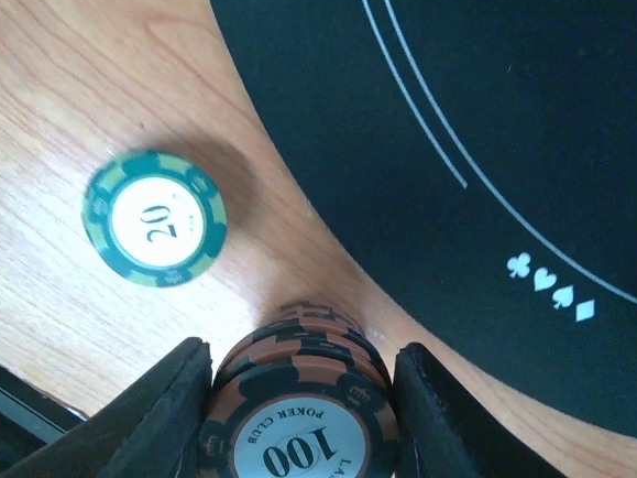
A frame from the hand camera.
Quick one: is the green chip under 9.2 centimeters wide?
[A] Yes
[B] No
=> A
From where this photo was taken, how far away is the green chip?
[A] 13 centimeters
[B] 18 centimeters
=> A
